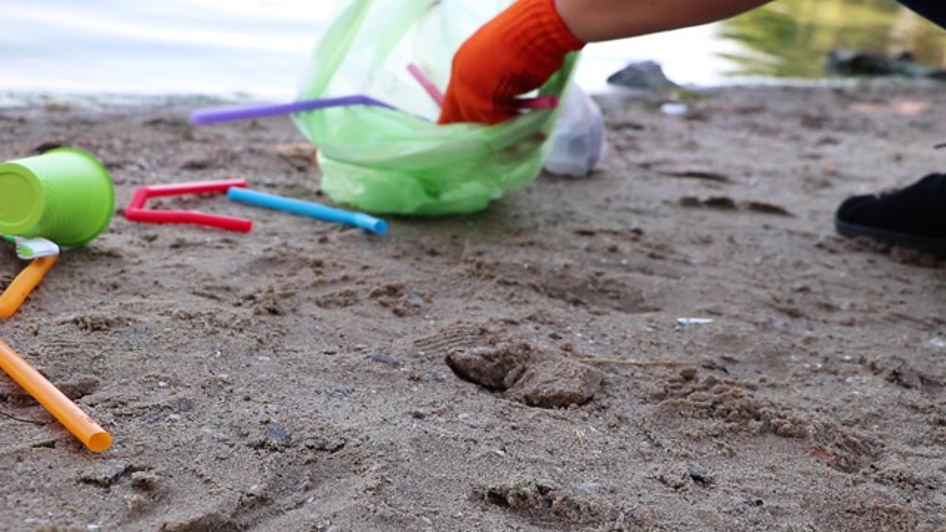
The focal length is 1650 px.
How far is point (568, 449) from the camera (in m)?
1.155
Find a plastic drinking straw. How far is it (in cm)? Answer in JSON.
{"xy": [281, 108], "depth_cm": 155.8}
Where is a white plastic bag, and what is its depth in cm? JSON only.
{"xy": [577, 136], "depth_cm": 174.3}
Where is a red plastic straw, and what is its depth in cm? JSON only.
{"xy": [181, 215], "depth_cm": 144.9}
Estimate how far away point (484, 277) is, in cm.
141.0
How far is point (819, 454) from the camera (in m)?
1.191
